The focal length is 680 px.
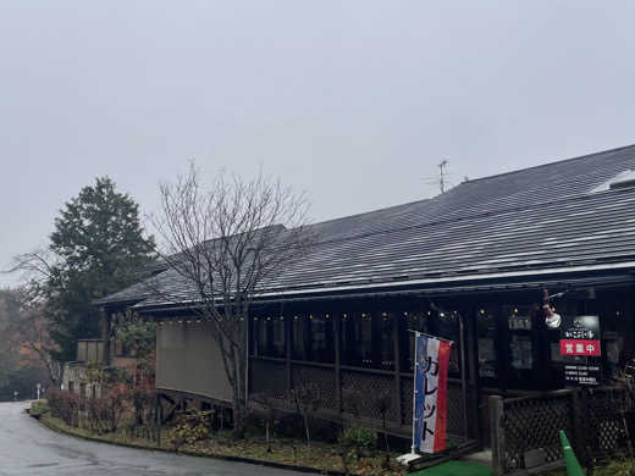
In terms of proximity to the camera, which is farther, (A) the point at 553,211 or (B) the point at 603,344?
(A) the point at 553,211

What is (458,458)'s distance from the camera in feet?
43.3

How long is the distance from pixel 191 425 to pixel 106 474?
765 centimetres

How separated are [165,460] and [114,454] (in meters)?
2.56

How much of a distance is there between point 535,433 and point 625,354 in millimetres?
2453

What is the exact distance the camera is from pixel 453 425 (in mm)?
14391

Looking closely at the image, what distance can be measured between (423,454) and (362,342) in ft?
17.9

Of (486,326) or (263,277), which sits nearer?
(486,326)

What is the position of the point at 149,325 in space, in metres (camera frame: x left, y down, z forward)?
(7.63, 3.96, 30.63)

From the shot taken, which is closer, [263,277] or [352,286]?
[352,286]

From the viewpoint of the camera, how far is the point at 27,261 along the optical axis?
5312 cm

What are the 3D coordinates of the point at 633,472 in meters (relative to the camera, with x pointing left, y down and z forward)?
(-4.35, 3.25, 9.72)

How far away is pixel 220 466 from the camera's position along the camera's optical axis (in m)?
14.7

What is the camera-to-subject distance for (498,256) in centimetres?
1410

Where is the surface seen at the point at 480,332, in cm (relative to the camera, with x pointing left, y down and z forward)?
(-352, 205, 1502)

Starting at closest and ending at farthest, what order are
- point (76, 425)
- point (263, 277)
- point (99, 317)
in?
1. point (263, 277)
2. point (76, 425)
3. point (99, 317)

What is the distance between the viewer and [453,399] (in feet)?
47.8

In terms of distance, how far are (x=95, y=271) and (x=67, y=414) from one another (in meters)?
17.3

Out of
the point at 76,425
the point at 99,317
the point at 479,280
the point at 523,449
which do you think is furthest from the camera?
the point at 99,317

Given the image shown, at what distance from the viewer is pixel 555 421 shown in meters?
11.1

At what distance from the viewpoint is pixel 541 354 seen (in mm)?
13754

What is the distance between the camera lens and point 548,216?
16339mm

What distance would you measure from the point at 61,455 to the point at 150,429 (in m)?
4.07
